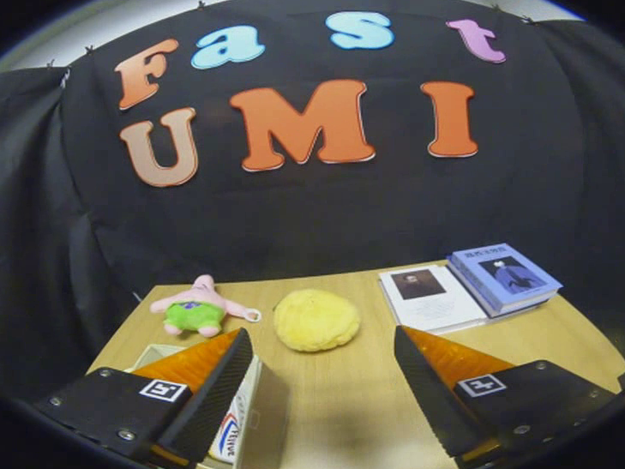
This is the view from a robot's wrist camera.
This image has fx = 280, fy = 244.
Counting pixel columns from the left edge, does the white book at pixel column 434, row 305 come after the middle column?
yes
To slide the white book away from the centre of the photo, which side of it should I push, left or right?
left
